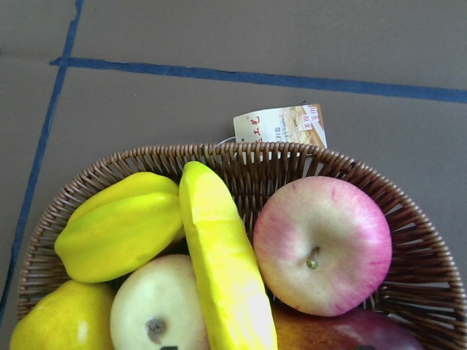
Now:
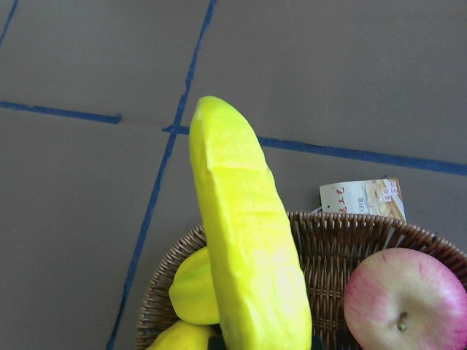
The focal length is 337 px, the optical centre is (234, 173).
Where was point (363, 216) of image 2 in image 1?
[276, 144]
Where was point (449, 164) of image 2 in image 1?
[373, 84]
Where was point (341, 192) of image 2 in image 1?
[257, 122]
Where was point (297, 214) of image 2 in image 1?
[201, 146]
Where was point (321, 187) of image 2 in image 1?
[235, 119]
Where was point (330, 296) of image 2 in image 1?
hidden
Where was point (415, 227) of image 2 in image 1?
[333, 153]
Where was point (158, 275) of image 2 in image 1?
[42, 231]
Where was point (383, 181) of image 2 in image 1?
[303, 108]
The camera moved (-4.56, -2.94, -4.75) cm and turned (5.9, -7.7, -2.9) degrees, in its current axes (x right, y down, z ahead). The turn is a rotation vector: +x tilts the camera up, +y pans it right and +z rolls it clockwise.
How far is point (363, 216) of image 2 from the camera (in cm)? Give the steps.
Match in image 1: (276, 144)
Lens distortion: small
With the camera's turn undone = (276, 144) rotated by (-5.9, 7.7, 2.9) degrees = (323, 182)
Disparity in x = 323 - 363 = -40 px
Pixels from centre = 323 - 234 = 89 px
Depth = (focal length × move right - pixels from centre × move ahead) / disparity = (337 × (-4.56) - 89 × (-4.75)) / (-40) = (-1536.72 - (-422.75)) / (-40) = -1113.97 / (-40) = 27.8 cm
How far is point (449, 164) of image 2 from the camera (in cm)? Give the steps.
Match in image 1: (373, 84)
Lens distortion: small
With the camera's turn undone = (373, 84) rotated by (-5.9, 7.7, 2.9) degrees = (430, 124)
Disparity in y = 124 - 164 = -40 px
Pixels from centre = 124 - 173 = -49 px
Depth = (focal length × move down - pixels from centre × move ahead) / disparity = (337 × (-2.94) - (-49) × (-4.75)) / (-40) = (-990.78 - 232.75) / (-40) = -1223.53 / (-40) = 30.6 cm
